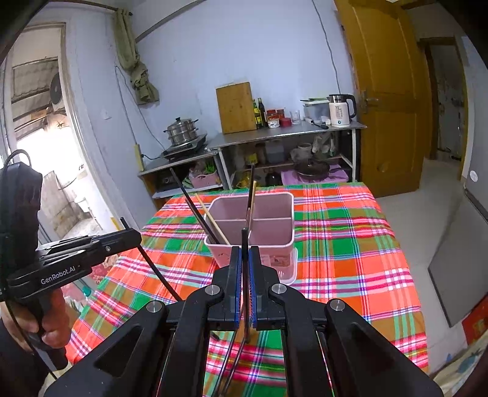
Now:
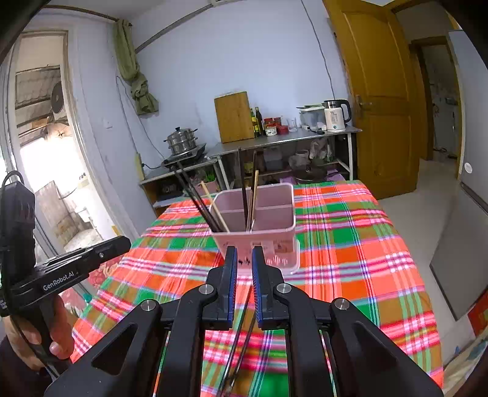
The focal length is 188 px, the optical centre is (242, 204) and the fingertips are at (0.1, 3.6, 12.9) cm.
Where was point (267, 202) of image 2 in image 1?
[265, 213]
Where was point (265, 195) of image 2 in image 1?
[264, 204]
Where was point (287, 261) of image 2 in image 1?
[284, 274]
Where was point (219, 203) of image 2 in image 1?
[214, 211]
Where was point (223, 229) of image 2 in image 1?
[218, 238]
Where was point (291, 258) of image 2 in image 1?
[287, 271]
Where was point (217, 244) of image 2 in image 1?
[212, 253]
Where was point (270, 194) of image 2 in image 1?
[269, 204]
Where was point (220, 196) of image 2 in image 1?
[216, 202]
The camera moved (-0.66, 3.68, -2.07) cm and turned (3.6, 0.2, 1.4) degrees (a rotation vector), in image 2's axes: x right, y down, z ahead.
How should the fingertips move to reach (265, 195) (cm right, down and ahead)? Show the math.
Same point in image 1: (264, 204)
Lens distortion: small
With the camera's turn undone = (264, 204) rotated by (-3.6, -0.2, -1.4) degrees = (264, 215)
Parallax in y = 215 - 195 = 20 px
Pixels from centre = 215 - 204 = 11 px
Depth = (focal length * move down - pixels from centre * move ahead) / parallax = (188 * 3.68 - 11 * (-2.07)) / 20 = (691.84 - (-22.77)) / 20 = 714.61 / 20 = 35.7 cm
Right of the camera: about 4.4 cm
Down from the camera: about -1.9 cm
Offset = (right, down, depth) - fingertips = (4.4, -1.9, 35.7) - (0.1, 3.6, 12.9) = (4.3, -5.5, 22.8) cm
Would closing now pinch that exact spot? no
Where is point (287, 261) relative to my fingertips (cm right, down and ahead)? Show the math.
Same point in image 1: (284, 274)
Lens distortion: small
With the camera's turn undone = (284, 274) rotated by (-3.6, -0.2, -1.4) degrees = (286, 287)
Parallax in y = 287 - 261 = 26 px
Pixels from centre = 287 - 204 = 83 px
Depth = (focal length * move down - pixels from centre * move ahead) / parallax = (188 * 3.68 - 83 * (-2.07)) / 26 = (691.84 - (-171.81)) / 26 = 863.65 / 26 = 33.2 cm
Right of the camera: about 8.4 cm
Down from the camera: about 10.6 cm
Offset = (right, down, depth) - fingertips = (8.4, 10.6, 33.2) - (0.1, 3.6, 12.9) = (8.3, 7.0, 20.3) cm
Would closing now pinch that exact spot? no
